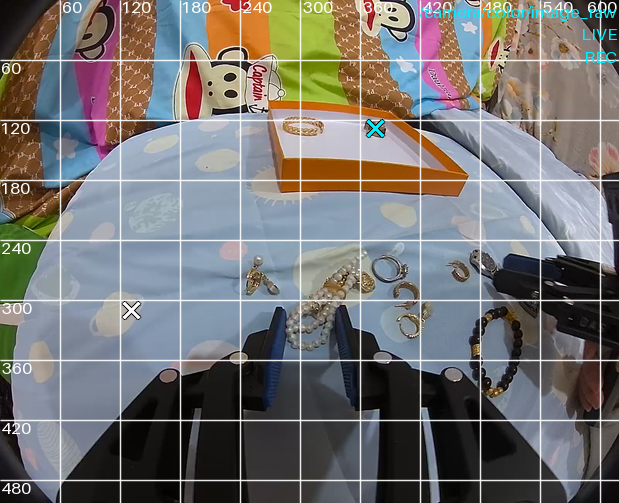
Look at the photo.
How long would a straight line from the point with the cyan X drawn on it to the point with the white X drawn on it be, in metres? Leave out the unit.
0.363
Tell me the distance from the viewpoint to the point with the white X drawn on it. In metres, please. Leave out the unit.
0.112
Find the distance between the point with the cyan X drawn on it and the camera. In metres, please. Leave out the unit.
0.313
